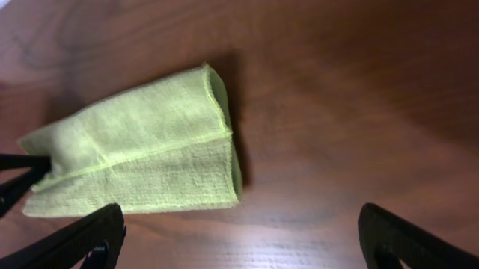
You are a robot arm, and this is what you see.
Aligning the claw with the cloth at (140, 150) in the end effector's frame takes 90 millimeters left and 36 millimeters down.
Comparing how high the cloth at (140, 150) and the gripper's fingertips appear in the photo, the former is higher.
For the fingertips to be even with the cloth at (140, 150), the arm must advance 123 millimeters.
